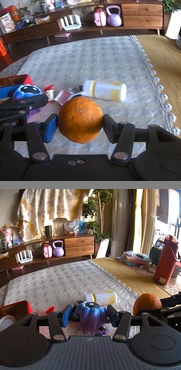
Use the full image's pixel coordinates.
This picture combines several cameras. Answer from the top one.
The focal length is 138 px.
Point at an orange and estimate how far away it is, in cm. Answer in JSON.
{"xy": [80, 120], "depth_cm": 11.9}
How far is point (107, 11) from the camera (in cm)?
150.0
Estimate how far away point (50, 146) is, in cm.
28.1
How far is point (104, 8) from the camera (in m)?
1.612
